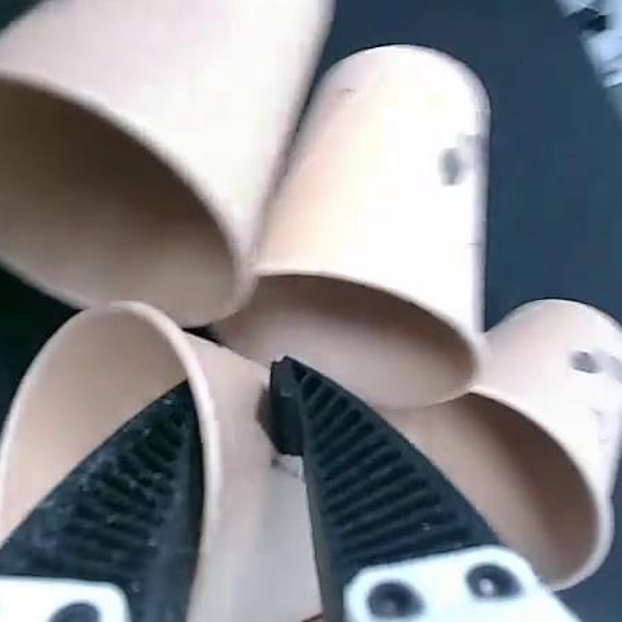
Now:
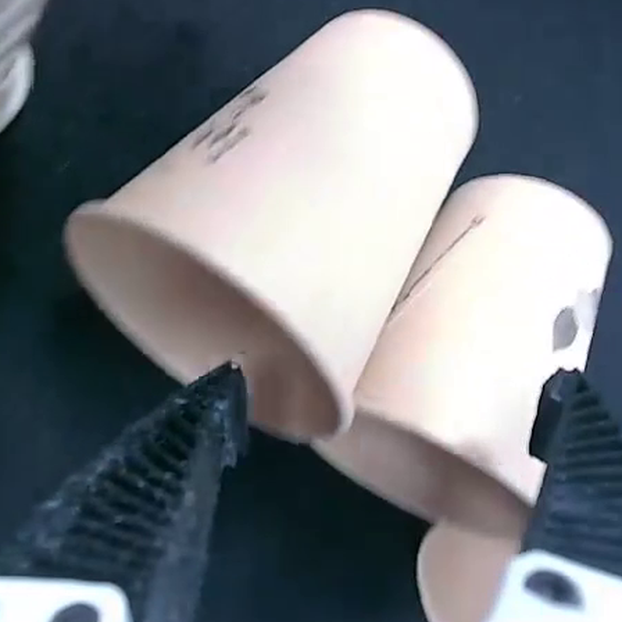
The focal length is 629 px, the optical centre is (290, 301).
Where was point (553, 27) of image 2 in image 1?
out of view
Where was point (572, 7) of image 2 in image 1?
out of view
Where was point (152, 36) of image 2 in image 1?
out of view
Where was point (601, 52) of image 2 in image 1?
out of view
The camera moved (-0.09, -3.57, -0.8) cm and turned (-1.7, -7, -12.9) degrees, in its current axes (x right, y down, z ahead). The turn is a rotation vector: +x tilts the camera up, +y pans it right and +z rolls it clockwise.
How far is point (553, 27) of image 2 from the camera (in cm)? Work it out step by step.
Same point in image 1: out of view, so can't triangulate
Depth ≈ 26.6 cm
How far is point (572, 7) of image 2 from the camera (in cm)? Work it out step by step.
Same point in image 1: out of view, so can't triangulate
Depth ≈ 27.3 cm
